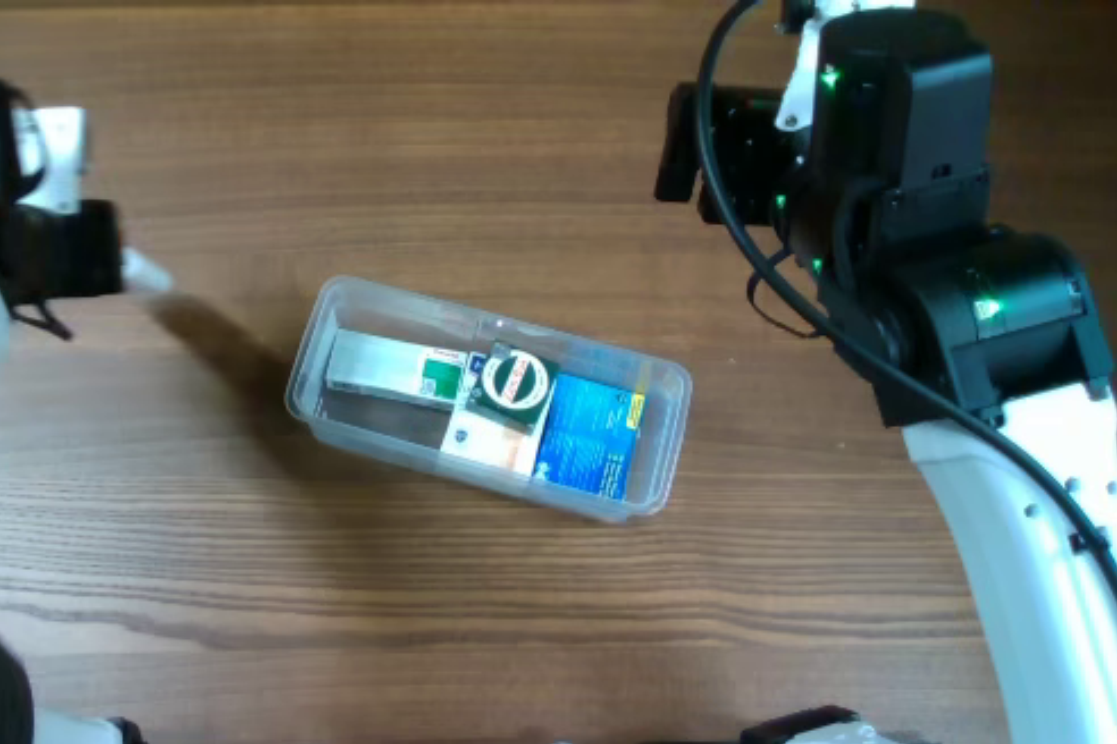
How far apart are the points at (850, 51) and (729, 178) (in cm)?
13.6
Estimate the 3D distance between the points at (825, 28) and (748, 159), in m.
0.11
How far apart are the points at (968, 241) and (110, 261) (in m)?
0.52
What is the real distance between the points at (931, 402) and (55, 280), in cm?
52.7
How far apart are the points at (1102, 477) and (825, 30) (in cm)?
20.9
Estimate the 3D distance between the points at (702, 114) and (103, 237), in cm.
40.2
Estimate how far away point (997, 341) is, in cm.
39.2
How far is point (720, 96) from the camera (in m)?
0.54
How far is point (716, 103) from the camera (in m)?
0.55
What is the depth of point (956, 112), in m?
0.40
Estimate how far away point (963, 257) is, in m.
0.41
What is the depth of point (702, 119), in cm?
55.0
